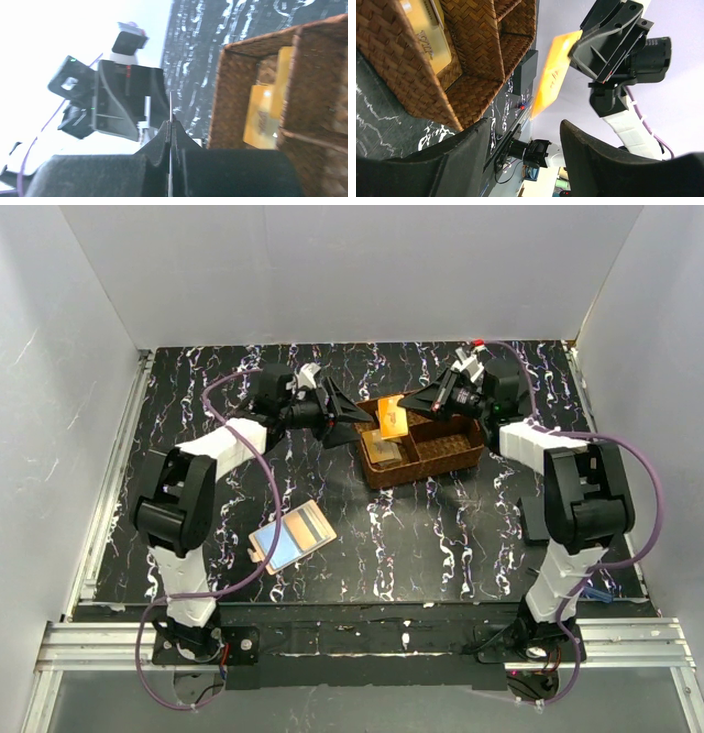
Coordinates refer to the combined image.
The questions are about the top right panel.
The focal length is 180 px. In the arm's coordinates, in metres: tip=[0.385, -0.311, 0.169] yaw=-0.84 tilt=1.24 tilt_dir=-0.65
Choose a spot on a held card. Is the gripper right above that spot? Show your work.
Held card: at (553, 78)
Going straight down, the gripper lands at: (436, 98)
Offset right in the picture: about 0.053 m
Offset up in the picture: about 0.013 m
Picture right, in the arm's axes = (cos(yaw), sin(yaw)) = (cos(-0.84), sin(-0.84)) = (0.667, -0.745)
Picture up, in the arm's axes = (-sin(yaw), cos(yaw)) = (0.745, 0.667)
Move = offset right * picture right + offset up * picture up = 0.053 * (0.667, -0.745) + 0.013 * (0.745, 0.667) = (0.045, -0.031) m
New position = tip + move = (0.385, -0.311) + (0.045, -0.031) = (0.430, -0.342) m
Length of the move = sqrt(0.045^2 + (-0.031)^2) = 0.055 m
Lined up (within 0.02 m)? 0.055 >= 0.02, so no
